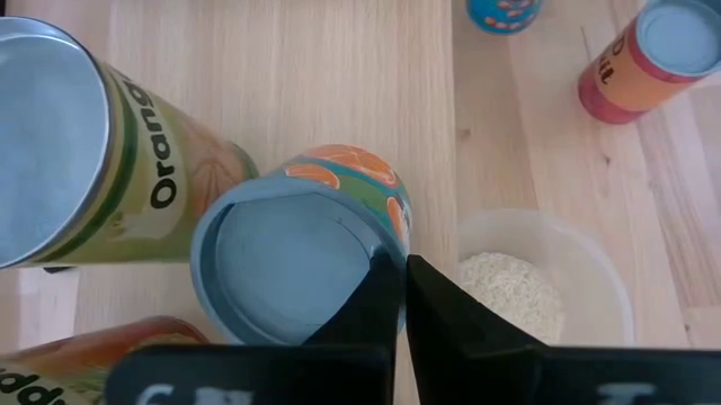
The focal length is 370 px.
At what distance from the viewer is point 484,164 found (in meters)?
0.32

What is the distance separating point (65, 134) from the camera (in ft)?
0.32

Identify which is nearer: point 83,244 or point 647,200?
point 83,244

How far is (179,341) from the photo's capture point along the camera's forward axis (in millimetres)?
166

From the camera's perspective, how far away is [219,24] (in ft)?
0.67

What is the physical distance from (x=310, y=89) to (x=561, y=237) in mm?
207

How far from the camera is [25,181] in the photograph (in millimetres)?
94

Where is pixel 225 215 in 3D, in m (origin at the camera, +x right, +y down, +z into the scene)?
(-0.043, 0.003, 0.115)

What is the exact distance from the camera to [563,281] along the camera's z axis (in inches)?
11.23

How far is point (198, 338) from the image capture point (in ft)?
0.58

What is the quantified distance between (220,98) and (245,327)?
0.437 feet

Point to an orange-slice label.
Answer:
(368, 178)

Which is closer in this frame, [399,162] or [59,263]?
[59,263]

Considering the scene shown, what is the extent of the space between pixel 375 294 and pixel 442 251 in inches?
3.97

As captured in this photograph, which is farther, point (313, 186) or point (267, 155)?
point (267, 155)

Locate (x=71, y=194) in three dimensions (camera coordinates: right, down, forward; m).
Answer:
(-0.077, -0.003, 0.095)

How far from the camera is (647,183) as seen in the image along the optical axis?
0.30 m
